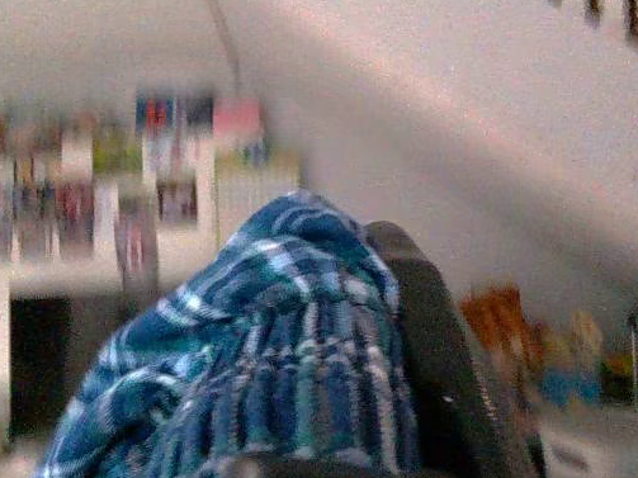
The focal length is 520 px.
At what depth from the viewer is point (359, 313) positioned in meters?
0.072

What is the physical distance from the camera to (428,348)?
7.1cm

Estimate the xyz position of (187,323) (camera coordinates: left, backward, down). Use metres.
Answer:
(0.022, -0.083, 0.014)

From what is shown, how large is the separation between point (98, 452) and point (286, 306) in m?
0.051

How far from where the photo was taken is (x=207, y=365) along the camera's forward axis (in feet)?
0.258

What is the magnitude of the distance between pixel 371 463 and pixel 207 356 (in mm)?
29

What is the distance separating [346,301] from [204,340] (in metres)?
0.025

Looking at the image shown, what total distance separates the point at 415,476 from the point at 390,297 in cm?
2.5

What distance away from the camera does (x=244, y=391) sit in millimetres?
70

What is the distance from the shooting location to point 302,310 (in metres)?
0.073

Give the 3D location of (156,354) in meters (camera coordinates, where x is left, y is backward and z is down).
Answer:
(0.029, -0.091, 0.021)

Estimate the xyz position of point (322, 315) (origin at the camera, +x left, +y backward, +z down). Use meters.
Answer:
(0.000, -0.072, 0.011)

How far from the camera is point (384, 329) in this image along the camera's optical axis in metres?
0.071

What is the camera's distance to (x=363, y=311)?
0.236ft

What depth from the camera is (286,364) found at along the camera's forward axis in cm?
6.9

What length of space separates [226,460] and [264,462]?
1.6 centimetres

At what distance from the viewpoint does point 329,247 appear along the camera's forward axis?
3.21 inches
